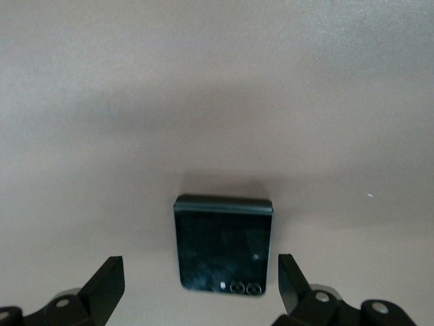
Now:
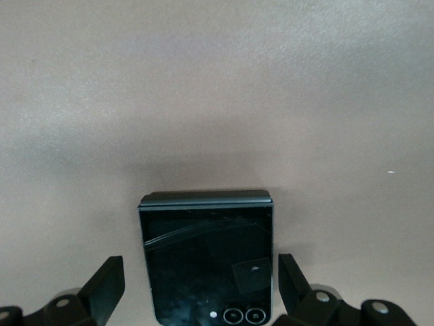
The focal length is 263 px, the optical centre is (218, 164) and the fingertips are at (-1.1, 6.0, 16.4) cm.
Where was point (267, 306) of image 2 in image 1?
[263, 283]
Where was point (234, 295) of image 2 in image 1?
[239, 273]
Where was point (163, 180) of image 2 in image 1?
[193, 185]
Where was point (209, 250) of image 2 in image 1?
[222, 240]
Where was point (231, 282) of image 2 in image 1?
[237, 264]
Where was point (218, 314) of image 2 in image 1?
[226, 285]
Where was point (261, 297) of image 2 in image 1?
[259, 277]
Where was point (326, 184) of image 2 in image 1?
[317, 199]
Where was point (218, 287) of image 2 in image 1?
[227, 266]
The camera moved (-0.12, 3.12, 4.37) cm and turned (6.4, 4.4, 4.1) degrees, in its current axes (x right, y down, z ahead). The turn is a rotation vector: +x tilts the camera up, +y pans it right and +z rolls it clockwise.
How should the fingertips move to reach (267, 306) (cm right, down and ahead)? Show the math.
Match in image 1: (263, 283)
Lens distortion: small
Without the rotation = (263, 283) rotated by (-6.4, -4.4, -4.1) degrees = (254, 316)
Parallax in x = 254 - 267 = -13 px
Pixels from centre = 254 - 218 = 36 px
Depth = (focal length * move right - pixels from centre * move ahead) / parallax = (263 * (-0.12) - 36 * 4.37) / (-13) = (-31.56 - 157.32) / (-13) = -188.88 / (-13) = 14.5 cm
Right of the camera = (x - centre x) * depth / focal length = (267 - 218) * 14.5 / 263 = 2.7 cm
Down from the camera = (y - centre y) * depth / focal length = (306 - 164) * 14.5 / 263 = 7.8 cm
From the fingertips = (right, down, depth) - fingertips = (2.7, 7.8, 14.5) - (-1.1, 6.0, 16.4) = (3.8, 1.8, -1.9) cm
Between the fingers? maybe
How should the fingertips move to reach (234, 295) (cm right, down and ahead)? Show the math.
Match in image 1: (239, 273)
Lens distortion: small, but there's too little parallax to triangulate reliably
Depth ≈ 15.0 cm
Right of the camera = (x - centre x) * depth / focal length = (234 - 218) * 15.0 / 263 = 0.9 cm
Down from the camera = (y - centre y) * depth / focal length = (295 - 164) * 15.0 / 263 = 7.5 cm
From the fingertips = (right, down, depth) - fingertips = (0.9, 7.5, 15.0) - (-1.1, 6.0, 16.4) = (2.0, 1.5, -1.4) cm
Between the fingers? maybe
